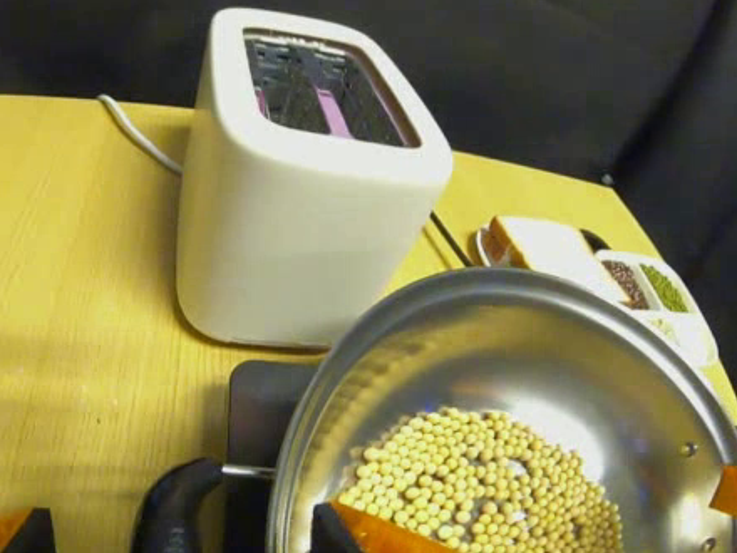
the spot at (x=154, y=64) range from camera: 51.4 cm
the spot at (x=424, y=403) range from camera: 25.9 cm
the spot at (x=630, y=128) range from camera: 79.2 cm
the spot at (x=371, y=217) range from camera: 22.2 cm
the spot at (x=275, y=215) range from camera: 21.2 cm
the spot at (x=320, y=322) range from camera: 27.7 cm
